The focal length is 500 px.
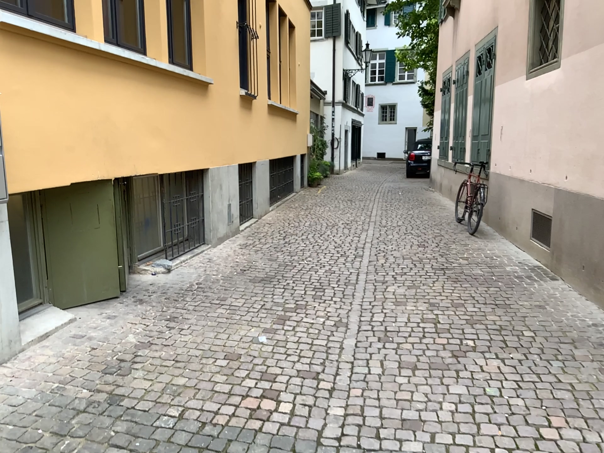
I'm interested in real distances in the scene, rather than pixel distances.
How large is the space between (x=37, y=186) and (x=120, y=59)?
1490mm

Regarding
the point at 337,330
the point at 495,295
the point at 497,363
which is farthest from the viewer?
the point at 495,295

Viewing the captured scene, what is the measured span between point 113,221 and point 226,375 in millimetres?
2036

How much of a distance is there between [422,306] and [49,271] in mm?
3073

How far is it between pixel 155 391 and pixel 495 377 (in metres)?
2.01

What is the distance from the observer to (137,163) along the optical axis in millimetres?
4605

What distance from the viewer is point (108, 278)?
175 inches

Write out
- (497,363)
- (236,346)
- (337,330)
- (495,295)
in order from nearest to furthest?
(497,363), (236,346), (337,330), (495,295)

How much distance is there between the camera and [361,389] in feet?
9.77

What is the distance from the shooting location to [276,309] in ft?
14.2

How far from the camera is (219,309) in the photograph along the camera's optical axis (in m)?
4.27

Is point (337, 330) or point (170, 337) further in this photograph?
point (337, 330)

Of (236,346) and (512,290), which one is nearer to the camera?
(236,346)

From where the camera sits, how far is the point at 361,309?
4.33 m

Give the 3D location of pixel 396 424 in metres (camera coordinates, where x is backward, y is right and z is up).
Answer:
(-2.61, 0.51, -1.02)

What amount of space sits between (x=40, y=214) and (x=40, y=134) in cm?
73

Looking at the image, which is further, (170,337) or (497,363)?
(170,337)

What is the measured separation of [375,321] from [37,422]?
97.4 inches

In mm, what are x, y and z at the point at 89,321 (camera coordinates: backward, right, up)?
(-3842, -1581, -718)

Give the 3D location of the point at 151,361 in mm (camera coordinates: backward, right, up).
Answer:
(-3242, -939, -864)

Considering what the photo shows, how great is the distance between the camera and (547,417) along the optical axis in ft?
8.56

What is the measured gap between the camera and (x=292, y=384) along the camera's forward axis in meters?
3.03

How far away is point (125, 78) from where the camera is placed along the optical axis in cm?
440
